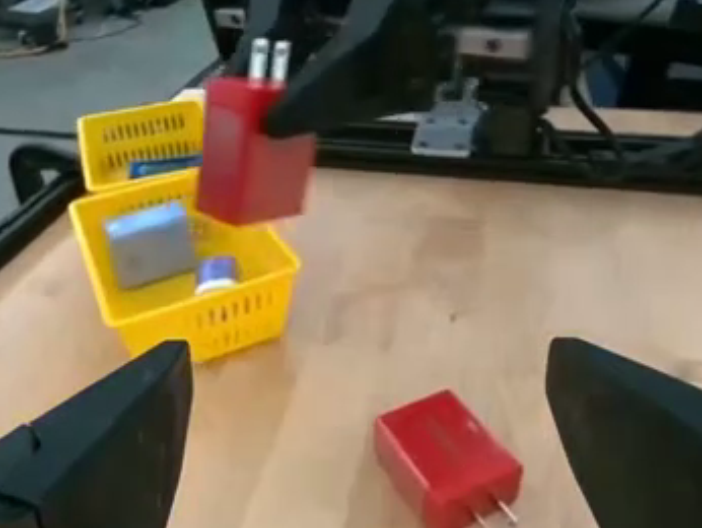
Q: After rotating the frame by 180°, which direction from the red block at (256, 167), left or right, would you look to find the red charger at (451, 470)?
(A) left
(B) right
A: A
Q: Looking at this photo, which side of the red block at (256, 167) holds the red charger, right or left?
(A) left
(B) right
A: B
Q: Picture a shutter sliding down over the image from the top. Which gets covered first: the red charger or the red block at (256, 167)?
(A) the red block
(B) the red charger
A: A
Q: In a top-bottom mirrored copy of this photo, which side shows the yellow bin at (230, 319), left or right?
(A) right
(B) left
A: B
